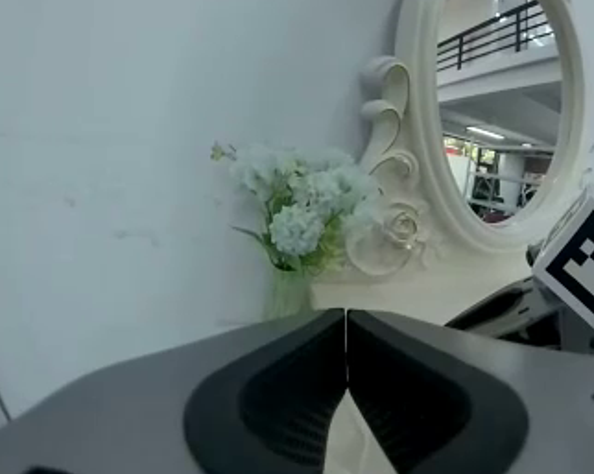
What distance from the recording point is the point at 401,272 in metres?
0.42

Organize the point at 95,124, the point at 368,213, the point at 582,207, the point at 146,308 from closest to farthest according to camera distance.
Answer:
the point at 582,207
the point at 368,213
the point at 95,124
the point at 146,308

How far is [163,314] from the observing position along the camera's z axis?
427mm

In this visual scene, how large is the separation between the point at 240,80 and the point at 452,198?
35.9 centimetres

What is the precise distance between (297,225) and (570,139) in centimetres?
68.4

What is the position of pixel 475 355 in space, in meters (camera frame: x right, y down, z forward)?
(0.049, 0.037, 0.071)

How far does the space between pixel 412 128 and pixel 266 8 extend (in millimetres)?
269

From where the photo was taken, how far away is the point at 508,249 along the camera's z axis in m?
0.45

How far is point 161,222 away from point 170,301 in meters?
0.12

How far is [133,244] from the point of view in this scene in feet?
1.27

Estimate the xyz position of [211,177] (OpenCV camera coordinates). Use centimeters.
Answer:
(-11.9, -7.8, 37.7)

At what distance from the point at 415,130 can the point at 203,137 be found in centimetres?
29.3

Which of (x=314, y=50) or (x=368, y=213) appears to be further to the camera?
(x=314, y=50)

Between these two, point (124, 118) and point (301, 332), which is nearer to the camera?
point (301, 332)

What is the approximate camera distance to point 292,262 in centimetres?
33.3

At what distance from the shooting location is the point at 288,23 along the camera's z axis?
1.042 feet

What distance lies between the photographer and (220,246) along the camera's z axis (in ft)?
1.34

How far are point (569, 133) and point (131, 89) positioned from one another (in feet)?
2.83

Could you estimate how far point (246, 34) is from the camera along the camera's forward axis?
31.6cm

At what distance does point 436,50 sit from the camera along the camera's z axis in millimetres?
304

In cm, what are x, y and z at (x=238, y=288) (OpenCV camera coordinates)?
(-8.8, 7.9, 43.2)

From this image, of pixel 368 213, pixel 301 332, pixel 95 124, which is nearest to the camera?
pixel 301 332

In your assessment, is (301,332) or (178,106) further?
(178,106)
